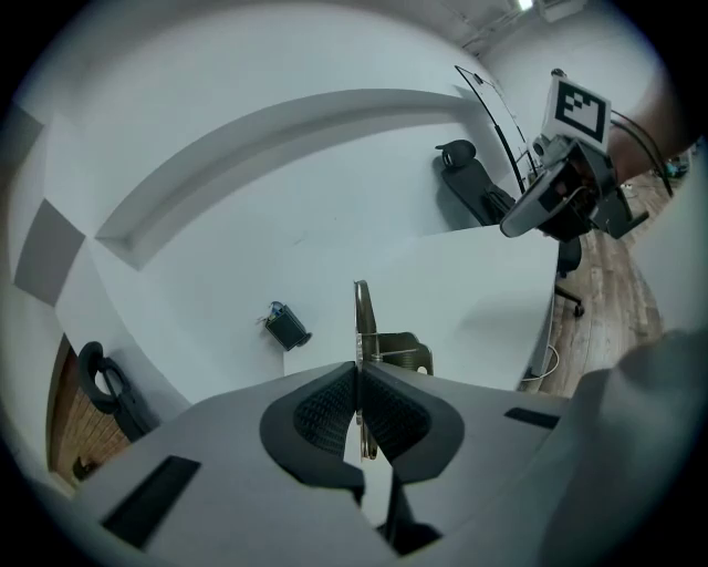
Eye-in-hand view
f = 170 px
Question: How far from the camera would you say the spot at <251, 377> is?
a: 23 in b: 7 in c: 4 in d: 13 in
Answer: a

Question: Determine whether the spot at <361, 189> is positioned at a distance of less than 19 in from the camera.
a: No b: Yes
Answer: a

Question: Can you estimate how far the spot at <251, 377> is from the spot at <303, 331>?
a: 13 in b: 22 in c: 36 in
Answer: a

